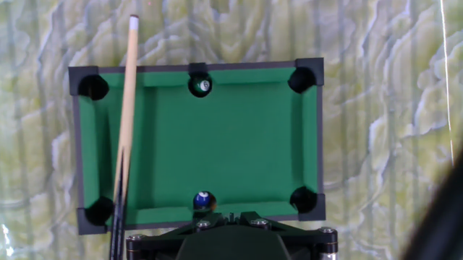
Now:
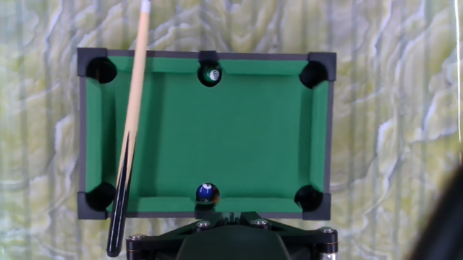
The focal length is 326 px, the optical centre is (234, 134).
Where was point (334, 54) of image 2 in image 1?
[321, 59]
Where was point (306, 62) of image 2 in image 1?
[294, 68]
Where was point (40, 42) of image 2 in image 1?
[32, 61]
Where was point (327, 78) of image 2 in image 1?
[315, 83]
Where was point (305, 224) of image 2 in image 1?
[303, 225]
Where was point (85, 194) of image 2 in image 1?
[84, 210]
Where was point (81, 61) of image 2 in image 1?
[73, 81]
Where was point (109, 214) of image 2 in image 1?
[109, 228]
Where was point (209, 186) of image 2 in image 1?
[205, 194]
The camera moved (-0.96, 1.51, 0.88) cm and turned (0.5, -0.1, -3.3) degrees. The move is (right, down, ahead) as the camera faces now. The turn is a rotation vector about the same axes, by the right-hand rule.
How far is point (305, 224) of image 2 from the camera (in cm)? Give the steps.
Match in image 1: (303, 225)
Lens distortion: small
Corrected for the turn = (303, 225) rotated by (-0.5, 0.1, 3.3) degrees = (298, 232)
Disparity in y = 232 - 224 = 8 px, too small to triangulate
Depth by eye ≈ 54.0 cm
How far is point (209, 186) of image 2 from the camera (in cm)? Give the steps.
Match in image 1: (205, 194)
Lens distortion: small
Corrected for the turn = (205, 194) rotated by (-0.5, 0.1, 3.3) degrees = (202, 195)
Disparity in y = 195 - 186 = 9 px, too small to triangulate
Depth by eye ≈ 47.5 cm
